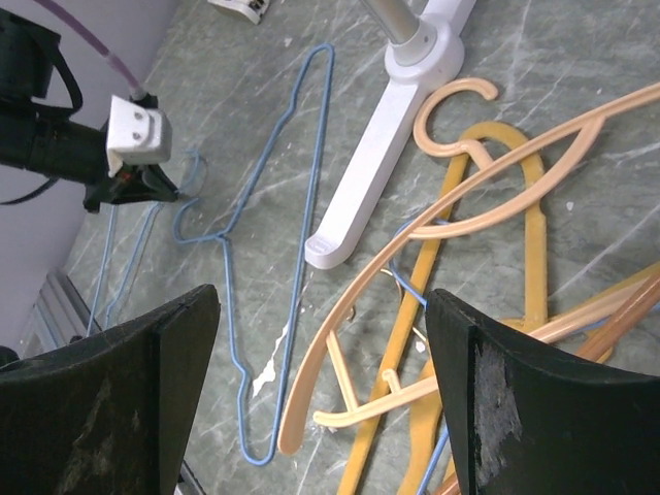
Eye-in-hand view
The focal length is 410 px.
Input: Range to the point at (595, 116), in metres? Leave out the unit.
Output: 0.235
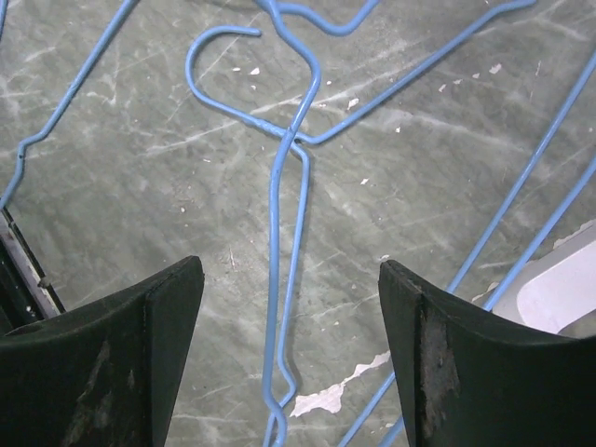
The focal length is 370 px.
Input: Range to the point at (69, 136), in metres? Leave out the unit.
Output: 0.263
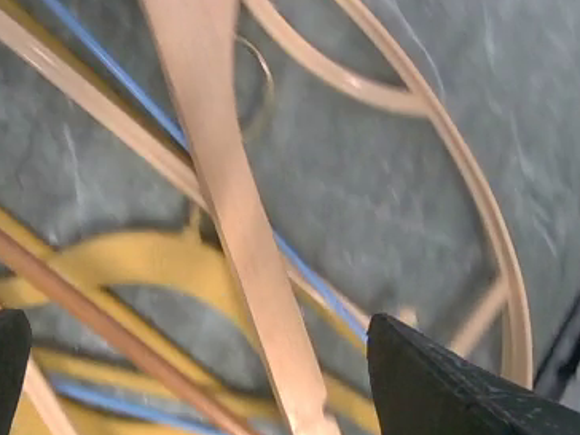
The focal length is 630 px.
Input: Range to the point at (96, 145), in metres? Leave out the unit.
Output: 0.252
